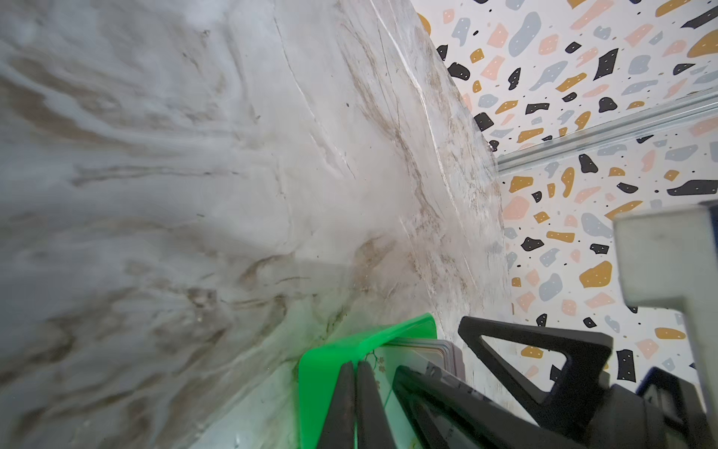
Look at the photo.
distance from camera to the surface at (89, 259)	3 inches
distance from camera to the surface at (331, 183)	7 inches
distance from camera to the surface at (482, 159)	20 inches
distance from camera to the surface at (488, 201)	20 inches
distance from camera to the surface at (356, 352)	4 inches
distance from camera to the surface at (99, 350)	3 inches
